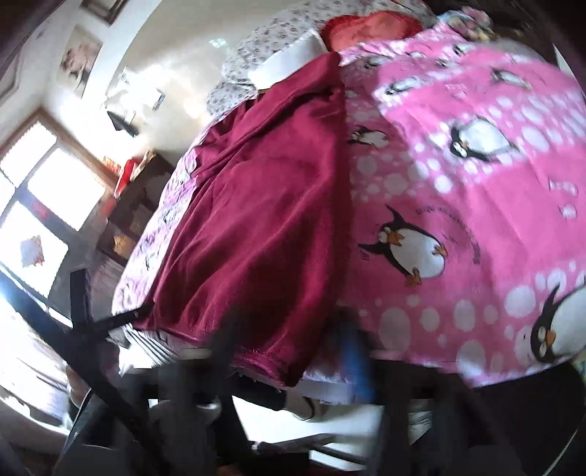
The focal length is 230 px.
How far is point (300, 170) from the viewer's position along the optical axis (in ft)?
0.680

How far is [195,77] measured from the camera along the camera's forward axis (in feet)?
3.729

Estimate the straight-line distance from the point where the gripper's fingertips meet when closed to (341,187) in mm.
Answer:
103

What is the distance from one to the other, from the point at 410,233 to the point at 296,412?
65.4 centimetres

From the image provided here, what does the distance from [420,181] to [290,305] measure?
12.8 centimetres

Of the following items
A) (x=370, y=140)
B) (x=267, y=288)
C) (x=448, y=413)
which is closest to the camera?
(x=448, y=413)

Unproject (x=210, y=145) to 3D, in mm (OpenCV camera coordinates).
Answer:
(-180, -246, 455)

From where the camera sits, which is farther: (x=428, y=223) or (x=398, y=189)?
(x=398, y=189)

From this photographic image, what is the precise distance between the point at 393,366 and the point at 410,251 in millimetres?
73

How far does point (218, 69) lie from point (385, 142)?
1.536 m

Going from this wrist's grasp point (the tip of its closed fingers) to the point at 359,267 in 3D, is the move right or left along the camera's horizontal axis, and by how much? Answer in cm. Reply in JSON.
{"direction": "right", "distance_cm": 4.2}

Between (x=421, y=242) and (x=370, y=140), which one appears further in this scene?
(x=370, y=140)

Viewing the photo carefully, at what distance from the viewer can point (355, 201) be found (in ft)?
0.528

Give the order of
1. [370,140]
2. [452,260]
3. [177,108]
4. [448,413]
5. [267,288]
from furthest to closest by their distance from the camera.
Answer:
[177,108]
[370,140]
[267,288]
[452,260]
[448,413]

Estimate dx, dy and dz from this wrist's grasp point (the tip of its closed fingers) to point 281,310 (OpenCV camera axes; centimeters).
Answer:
(-0.6, -0.1, 0.6)

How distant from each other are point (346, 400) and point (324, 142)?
0.219 m

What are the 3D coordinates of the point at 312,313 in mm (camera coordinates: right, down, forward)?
(13, 34, 121)

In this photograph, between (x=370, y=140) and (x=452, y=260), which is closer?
(x=452, y=260)

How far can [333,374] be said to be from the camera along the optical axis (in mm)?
116

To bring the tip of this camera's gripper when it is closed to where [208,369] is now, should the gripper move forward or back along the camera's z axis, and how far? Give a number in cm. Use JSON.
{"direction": "back", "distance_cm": 5.4}

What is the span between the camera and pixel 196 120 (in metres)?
1.463

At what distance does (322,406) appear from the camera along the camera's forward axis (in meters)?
0.596

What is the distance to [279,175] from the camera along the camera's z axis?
0.222 metres

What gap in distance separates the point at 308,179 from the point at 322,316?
12.2cm

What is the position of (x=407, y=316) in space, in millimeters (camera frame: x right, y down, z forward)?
(63, 34, 104)

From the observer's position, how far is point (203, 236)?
25.6cm

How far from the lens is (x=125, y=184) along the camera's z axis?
5.846 ft
